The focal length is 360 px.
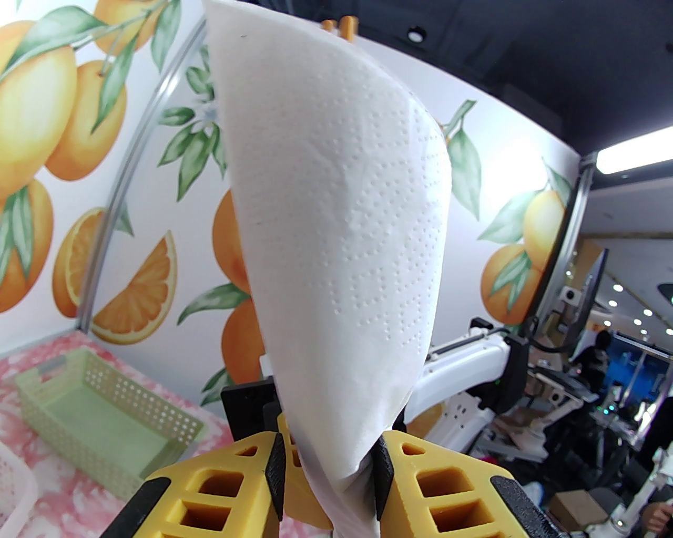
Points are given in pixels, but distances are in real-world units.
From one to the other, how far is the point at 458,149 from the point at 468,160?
0.107 ft

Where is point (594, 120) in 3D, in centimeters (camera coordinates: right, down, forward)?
(280.5, -157.2, 258.7)

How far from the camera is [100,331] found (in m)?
0.77

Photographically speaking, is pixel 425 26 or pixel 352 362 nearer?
pixel 352 362

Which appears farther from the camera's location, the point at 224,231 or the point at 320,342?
the point at 224,231

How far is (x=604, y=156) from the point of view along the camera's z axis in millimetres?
554

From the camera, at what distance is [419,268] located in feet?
0.23

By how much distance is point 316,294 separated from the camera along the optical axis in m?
0.07

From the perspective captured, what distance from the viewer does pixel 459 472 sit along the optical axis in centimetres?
6.6

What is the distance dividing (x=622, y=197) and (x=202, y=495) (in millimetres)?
3732

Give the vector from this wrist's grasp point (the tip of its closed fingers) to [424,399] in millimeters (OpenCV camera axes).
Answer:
(101, 82, 235)

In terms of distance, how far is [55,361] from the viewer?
0.45 metres

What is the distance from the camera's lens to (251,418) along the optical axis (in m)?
0.18

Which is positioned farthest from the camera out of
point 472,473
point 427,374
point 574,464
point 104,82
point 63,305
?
point 574,464

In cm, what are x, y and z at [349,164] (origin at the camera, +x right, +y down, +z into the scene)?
(0.4, -1.9, 6.4)

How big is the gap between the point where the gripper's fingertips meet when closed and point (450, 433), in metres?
0.41

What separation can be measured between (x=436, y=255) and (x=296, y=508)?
120 millimetres

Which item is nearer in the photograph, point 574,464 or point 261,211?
point 261,211

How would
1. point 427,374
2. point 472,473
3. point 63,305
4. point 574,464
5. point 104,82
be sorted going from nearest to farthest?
point 472,473
point 427,374
point 104,82
point 63,305
point 574,464

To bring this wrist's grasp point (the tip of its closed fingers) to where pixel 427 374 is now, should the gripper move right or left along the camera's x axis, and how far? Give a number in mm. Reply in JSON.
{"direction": "right", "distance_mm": 103}

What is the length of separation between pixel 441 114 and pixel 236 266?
0.56 meters

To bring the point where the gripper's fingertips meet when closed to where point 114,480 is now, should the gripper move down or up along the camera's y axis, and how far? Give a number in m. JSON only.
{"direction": "down", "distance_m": 0.241}

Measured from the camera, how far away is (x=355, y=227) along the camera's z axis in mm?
66

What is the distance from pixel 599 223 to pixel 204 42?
4.24 meters

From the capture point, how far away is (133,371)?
27.45 inches

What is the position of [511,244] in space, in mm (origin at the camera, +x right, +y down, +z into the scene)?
(416, -59, 721)

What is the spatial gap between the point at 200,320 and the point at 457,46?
3598mm
